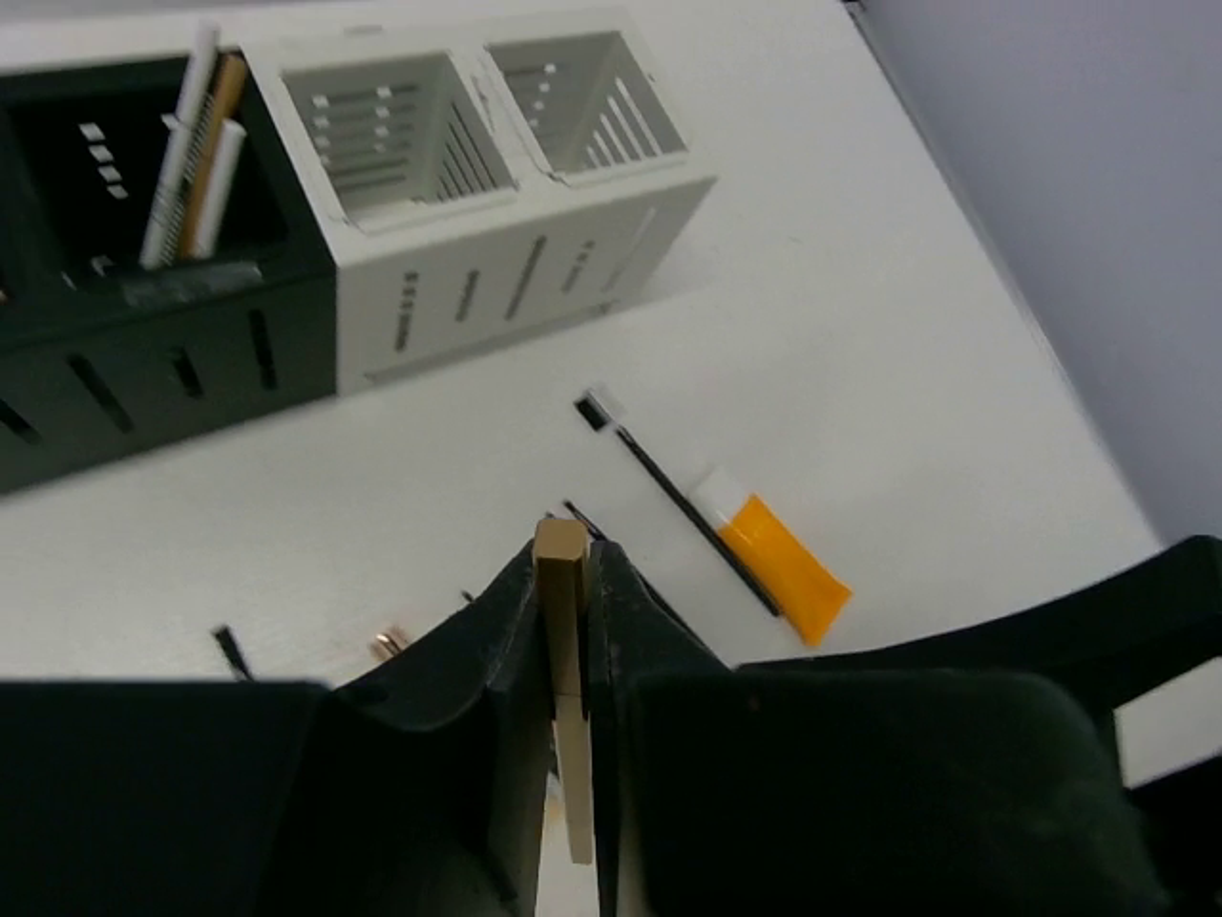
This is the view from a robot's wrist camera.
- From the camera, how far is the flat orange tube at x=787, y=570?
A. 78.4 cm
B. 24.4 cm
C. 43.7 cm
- C
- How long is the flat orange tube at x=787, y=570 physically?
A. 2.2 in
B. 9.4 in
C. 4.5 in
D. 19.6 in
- C
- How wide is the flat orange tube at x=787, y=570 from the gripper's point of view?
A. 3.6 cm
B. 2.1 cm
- A
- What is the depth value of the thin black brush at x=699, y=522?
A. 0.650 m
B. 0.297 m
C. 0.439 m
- C
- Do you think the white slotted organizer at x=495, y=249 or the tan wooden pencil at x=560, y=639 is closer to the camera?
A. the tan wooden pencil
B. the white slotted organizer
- A
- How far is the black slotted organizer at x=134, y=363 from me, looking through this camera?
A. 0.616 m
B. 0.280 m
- B
